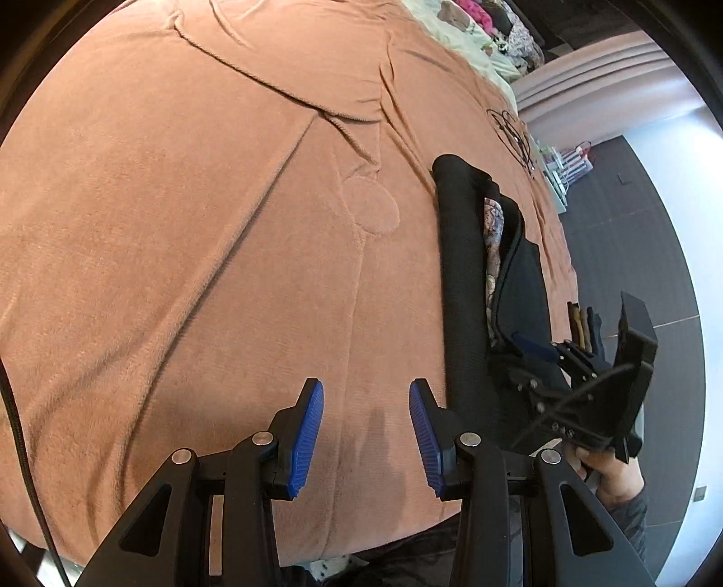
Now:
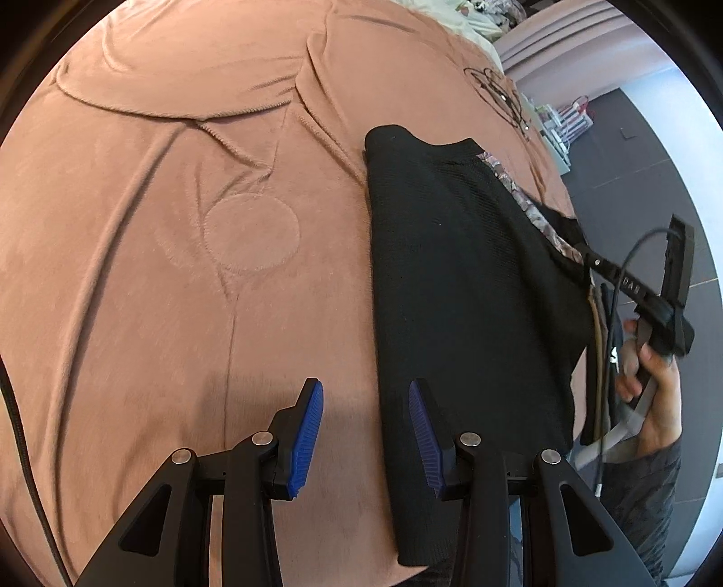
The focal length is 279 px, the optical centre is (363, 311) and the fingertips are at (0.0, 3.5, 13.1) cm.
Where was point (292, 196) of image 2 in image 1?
[393, 189]
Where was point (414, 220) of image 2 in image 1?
[465, 225]
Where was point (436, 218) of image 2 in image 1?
[480, 227]
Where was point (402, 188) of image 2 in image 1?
[458, 201]
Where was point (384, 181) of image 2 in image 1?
[447, 194]
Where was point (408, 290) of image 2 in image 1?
[463, 271]
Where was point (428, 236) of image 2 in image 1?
[473, 238]
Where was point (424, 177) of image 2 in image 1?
[474, 196]
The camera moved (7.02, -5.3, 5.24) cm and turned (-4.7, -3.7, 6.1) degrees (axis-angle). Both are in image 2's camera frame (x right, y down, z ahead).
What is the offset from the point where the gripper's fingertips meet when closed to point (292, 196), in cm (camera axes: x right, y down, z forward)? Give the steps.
Same point in image 1: (393, 189)
Lens distortion: too large to triangulate
Depth: about 15.5 cm
Right of the camera: about -4.4 cm
Down from the camera: about -7.0 cm
Offset = (right, down, depth) - fingertips = (-4.4, -7.0, 15.5) - (0.0, 3.5, 13.1) = (-4.4, -10.5, 2.4) cm
Between the fingers? no
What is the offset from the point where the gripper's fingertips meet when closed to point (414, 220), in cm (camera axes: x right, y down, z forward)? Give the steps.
Same point in image 1: (465, 225)
Lens distortion: too large to triangulate
Depth: about 18.7 cm
Right of the camera: about 3.5 cm
Down from the camera: about -6.4 cm
Offset = (right, down, depth) - fingertips = (3.5, -6.4, 18.7) - (0.0, 3.5, 13.1) = (3.5, -9.9, 5.6) cm
Between the fingers? no
